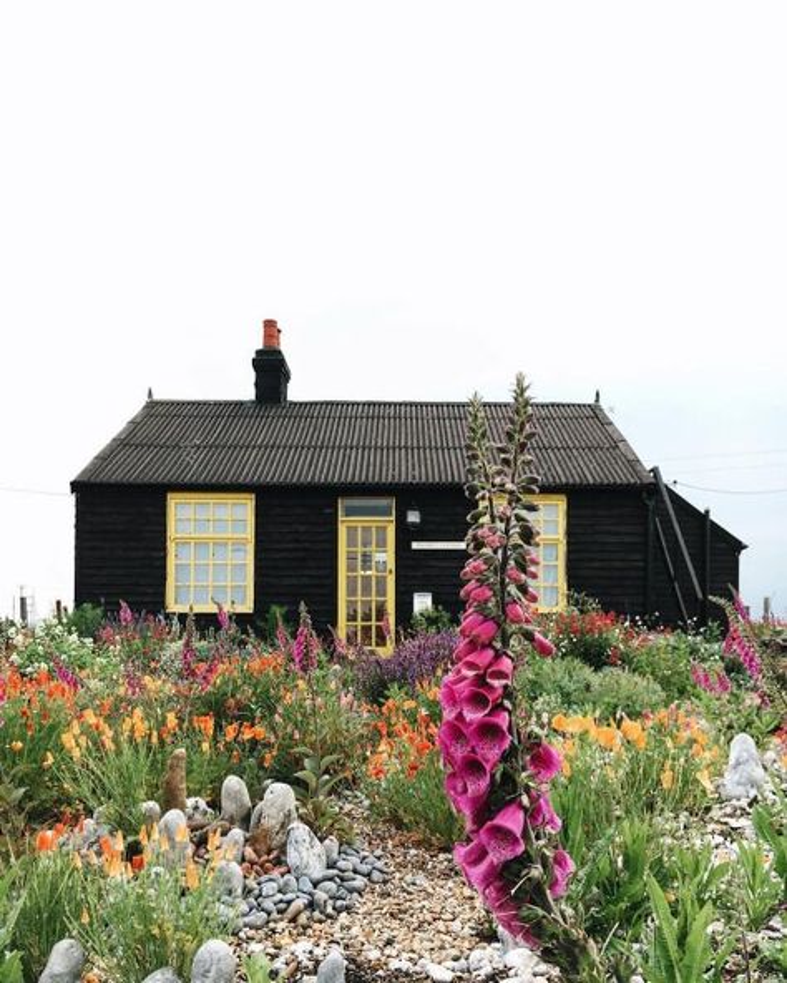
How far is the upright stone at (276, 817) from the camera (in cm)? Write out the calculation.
Edges: (289, 785), (256, 851)
True size ≈ 34.2 cm
Size in the image = √((289 - 256)² + (851 - 785)²) = 74 px
Focal length ≈ 1020 px
Distance = focal length · true size / size in the image = 1020 · 34.2 / 74 = 471.4 cm
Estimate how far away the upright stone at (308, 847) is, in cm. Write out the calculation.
Edges: (299, 820), (299, 877)
True size ≈ 25.1 cm
Size in the image = 877 - 820 = 57 px
Distance = focal length · true size / size in the image = 1020 · 25.1 / 57 = 449.2 cm
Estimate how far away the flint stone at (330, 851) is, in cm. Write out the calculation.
Edges: (327, 837), (333, 866)
True size ≈ 13.4 cm
Size in the image = √((333 - 327)² + (866 - 837)²) = 30 px
Distance = focal length · true size / size in the image = 1020 · 13.4 / 30 = 455.6 cm
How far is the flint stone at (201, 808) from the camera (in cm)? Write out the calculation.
Edges: (185, 811), (214, 811)
True size ≈ 14.5 cm
Size in the image = 214 - 185 = 29 px
Distance = focal length · true size / size in the image = 1020 · 14.5 / 29 = 510.0 cm
